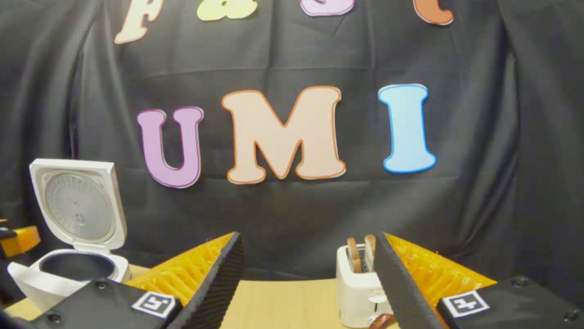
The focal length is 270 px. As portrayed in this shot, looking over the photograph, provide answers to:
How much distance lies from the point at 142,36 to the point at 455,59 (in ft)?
4.06

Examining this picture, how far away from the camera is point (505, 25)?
2.408ft

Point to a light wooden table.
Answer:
(289, 322)

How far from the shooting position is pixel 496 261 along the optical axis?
69.1 centimetres

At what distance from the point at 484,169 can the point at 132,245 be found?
130.6 centimetres

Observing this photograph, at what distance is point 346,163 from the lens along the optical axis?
79.6cm

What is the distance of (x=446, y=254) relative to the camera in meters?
0.74

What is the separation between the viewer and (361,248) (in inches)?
24.07

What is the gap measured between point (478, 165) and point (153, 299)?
3.077 feet

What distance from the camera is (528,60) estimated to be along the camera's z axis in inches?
24.76

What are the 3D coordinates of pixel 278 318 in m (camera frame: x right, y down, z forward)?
(-0.042, 0.428, 0.534)

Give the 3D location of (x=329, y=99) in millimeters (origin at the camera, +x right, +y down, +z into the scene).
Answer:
(116, -231, 798)

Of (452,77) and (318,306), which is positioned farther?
(452,77)

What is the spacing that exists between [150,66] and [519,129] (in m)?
1.40

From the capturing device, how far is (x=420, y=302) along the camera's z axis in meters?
0.08

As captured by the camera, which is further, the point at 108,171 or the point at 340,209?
the point at 340,209

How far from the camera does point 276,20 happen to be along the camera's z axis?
0.82 meters

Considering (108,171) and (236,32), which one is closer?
(108,171)
